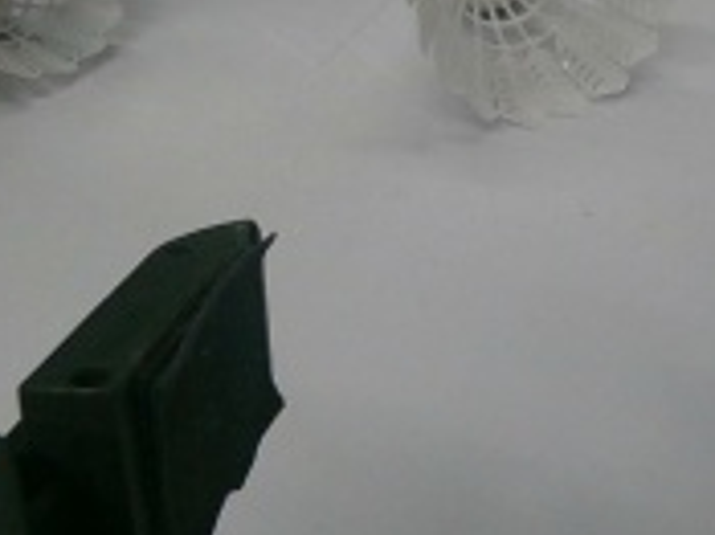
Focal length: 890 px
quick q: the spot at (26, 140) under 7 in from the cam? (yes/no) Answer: No.
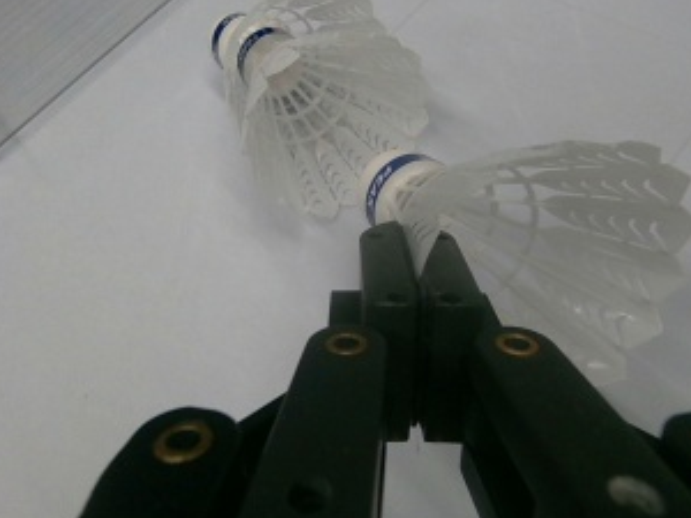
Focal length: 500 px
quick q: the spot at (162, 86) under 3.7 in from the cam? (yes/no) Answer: No.
